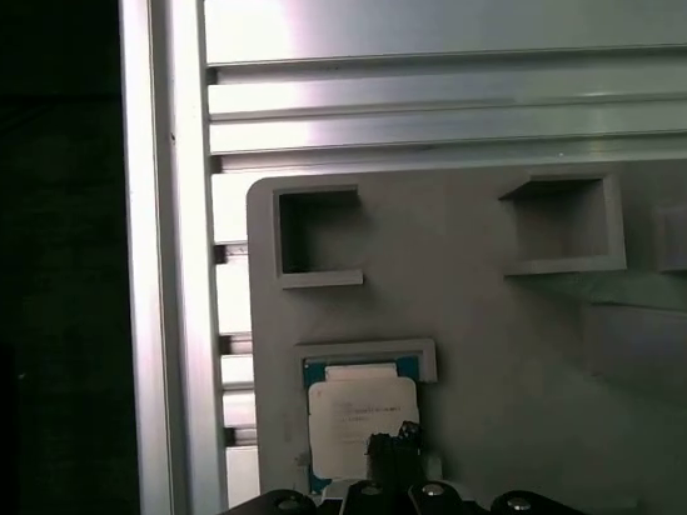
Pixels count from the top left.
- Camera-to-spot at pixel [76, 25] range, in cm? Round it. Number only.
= 108
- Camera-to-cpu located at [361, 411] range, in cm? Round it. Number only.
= 19
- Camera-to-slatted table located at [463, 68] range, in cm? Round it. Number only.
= 22
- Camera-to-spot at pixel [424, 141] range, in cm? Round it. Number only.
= 22
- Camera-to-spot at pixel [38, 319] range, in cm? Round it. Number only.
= 107
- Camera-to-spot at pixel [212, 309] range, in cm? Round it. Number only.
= 22
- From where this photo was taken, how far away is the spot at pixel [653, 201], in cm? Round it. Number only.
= 21
